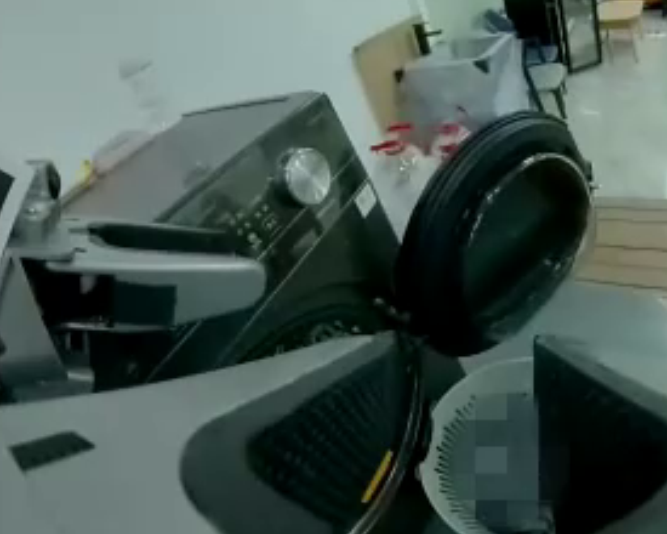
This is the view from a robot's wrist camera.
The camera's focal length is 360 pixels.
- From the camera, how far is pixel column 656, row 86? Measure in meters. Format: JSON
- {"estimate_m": 1.76}
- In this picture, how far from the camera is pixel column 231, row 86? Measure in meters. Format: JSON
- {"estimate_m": 1.15}
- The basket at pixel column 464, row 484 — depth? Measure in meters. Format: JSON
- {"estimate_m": 0.64}
